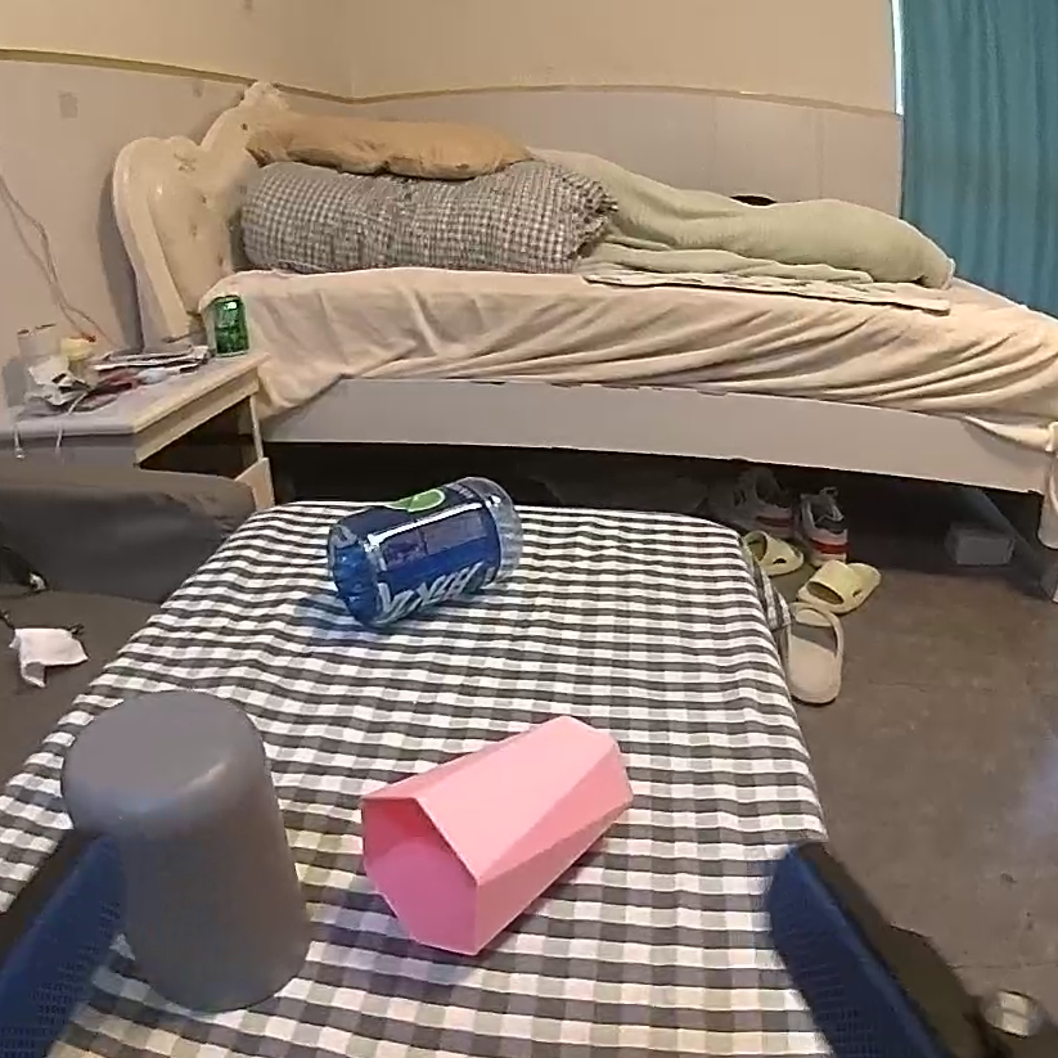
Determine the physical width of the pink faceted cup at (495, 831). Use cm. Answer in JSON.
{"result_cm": 5.9}
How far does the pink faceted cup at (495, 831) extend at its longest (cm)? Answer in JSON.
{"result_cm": 10.6}
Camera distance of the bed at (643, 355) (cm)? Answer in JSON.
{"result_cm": 141.4}
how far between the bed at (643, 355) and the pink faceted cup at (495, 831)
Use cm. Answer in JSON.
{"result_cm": 133.3}
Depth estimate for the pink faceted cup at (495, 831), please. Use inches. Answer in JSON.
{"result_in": 10.0}
